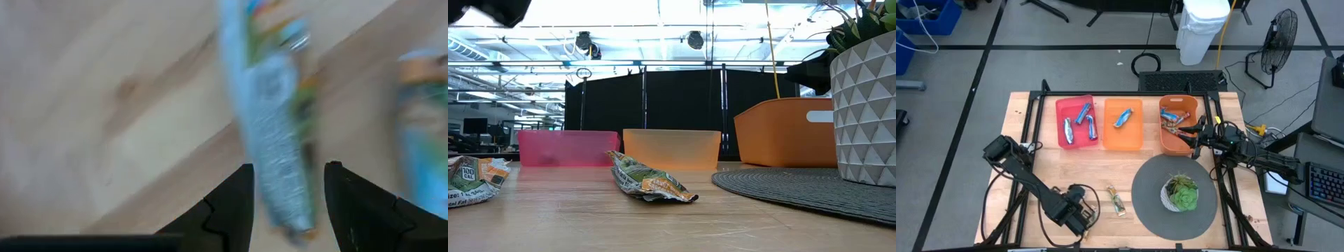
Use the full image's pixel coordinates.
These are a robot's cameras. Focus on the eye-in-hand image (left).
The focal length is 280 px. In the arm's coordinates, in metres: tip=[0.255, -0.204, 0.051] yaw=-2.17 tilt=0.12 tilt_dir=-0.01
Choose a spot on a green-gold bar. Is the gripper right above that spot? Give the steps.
Green-gold bar: at (436, 133)
Spot straight below the gripper: (285, 141)
Gap right in the picture ~ 0.075 m
Gap up in the picture ~ 0.006 m
Picture right, in the arm's axes = (cos(yaw), sin(yaw)) = (cos(-2.17), sin(-2.17)) = (-0.564, -0.826)
Picture up, in the arm's axes = (-sin(yaw), cos(yaw)) = (0.826, -0.564)
Move = gap right * picture right + gap up * picture up = 0.075 * (-0.564, -0.826) + 0.006 * (0.826, -0.564) = (-0.037, -0.065) m
Target = tip + move = (0.255, -0.204) + (-0.037, -0.065) = (0.218, -0.269) m
Length of the move = sqrt((-0.037)**2 + (-0.065)**2) = 0.075 m
Lined up (within 0.02 m)? 0.075 >= 0.02, so no
